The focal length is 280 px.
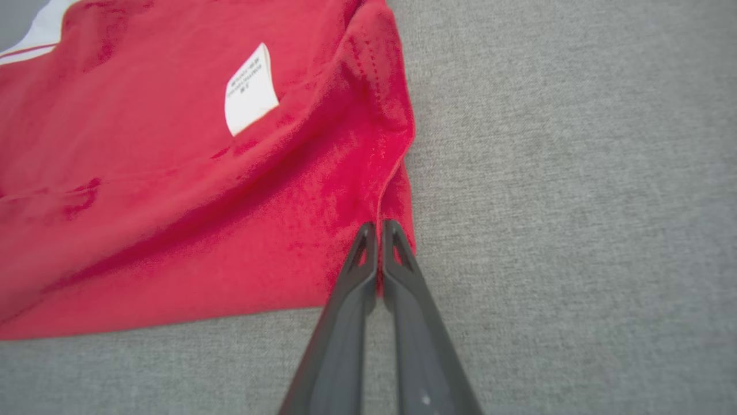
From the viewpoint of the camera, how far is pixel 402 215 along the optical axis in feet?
0.365

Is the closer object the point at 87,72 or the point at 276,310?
the point at 276,310

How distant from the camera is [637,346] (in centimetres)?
8.7

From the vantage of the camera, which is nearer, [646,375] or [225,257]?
[646,375]

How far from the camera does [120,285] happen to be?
0.412 feet

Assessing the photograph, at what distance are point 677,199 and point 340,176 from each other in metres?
0.127

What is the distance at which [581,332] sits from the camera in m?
0.092

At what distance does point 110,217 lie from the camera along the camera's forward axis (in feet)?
0.451

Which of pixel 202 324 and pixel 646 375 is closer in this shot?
pixel 646 375

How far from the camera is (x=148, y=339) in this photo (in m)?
0.118

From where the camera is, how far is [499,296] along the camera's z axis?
0.326ft

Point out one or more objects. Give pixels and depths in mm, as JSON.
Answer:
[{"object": "red hem", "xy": [397, 202], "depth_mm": 113}, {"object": "label", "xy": [249, 90], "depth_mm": 121}]

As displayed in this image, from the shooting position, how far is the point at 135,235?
0.403ft

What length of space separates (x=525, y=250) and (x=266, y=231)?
10.2cm

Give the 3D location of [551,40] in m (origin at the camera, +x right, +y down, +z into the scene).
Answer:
(0.089, -0.081, 0.134)

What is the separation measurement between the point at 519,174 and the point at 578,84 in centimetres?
5.3

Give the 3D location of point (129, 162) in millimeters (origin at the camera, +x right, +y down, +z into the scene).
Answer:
(-129, -24, 148)

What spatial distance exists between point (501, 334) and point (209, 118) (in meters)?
0.168
